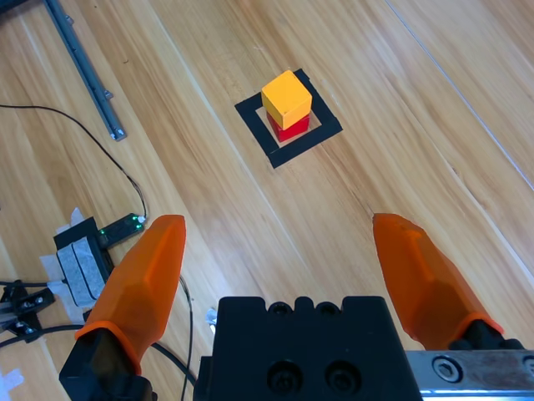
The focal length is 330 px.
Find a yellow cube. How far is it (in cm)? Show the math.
Position in the image: (286, 99)
Edges: (272, 81), (300, 118)
Size in pixels = √((300 − 272)² + (118 − 81)²) = 46 px
Actual size ≈ 5.1 cm
Depth = focal length × actual size ÷ size in pixels = 330 × 5.1 ÷ 46 = 36.6 cm
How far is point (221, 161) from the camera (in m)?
0.42
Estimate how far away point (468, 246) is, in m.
0.39
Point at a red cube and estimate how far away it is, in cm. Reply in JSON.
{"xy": [301, 125], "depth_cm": 39.8}
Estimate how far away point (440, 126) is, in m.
0.41
